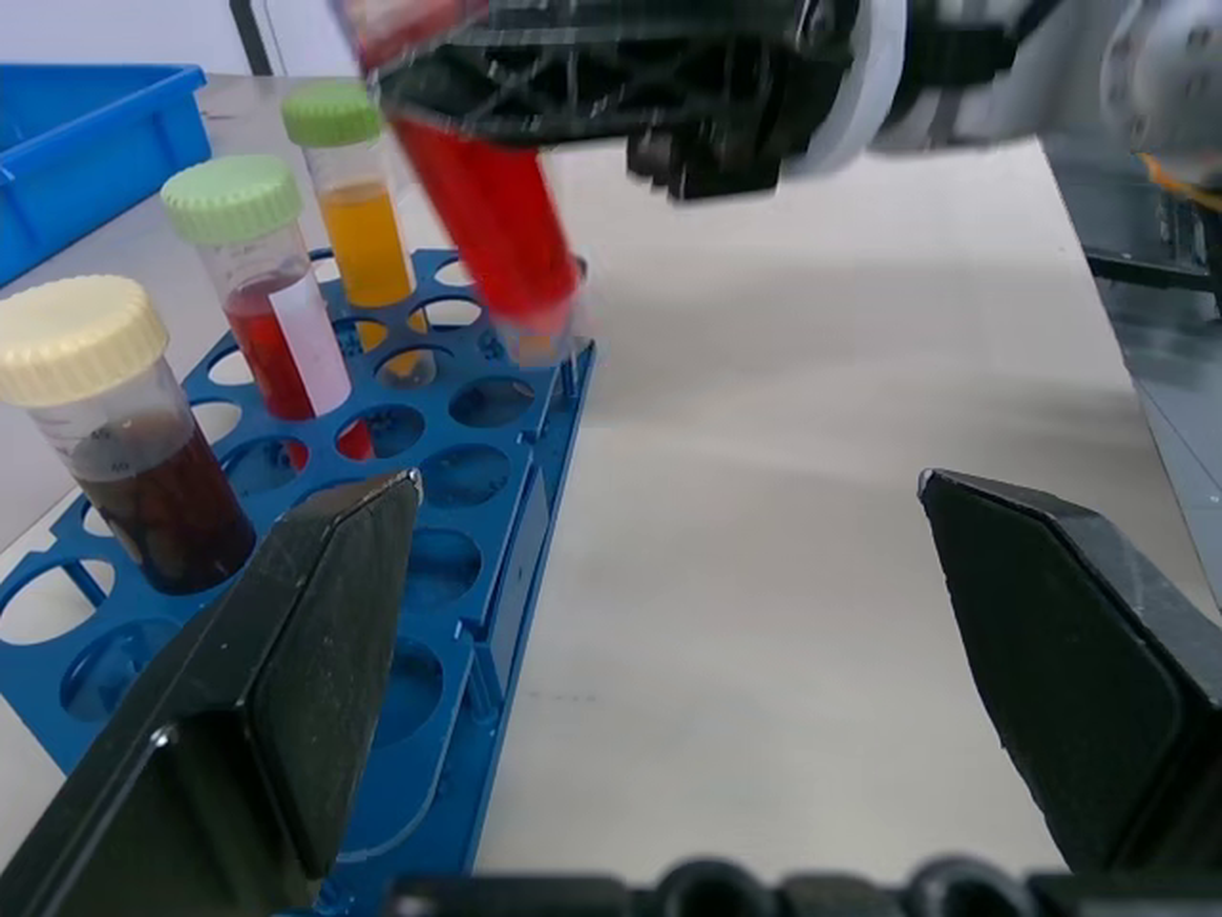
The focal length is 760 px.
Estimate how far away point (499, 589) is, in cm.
19.5
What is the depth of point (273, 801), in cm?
6.2
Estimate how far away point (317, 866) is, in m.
0.069
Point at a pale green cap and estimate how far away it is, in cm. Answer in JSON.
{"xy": [231, 199], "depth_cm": 19.5}
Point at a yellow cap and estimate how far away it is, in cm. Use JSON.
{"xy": [79, 335], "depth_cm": 14.6}
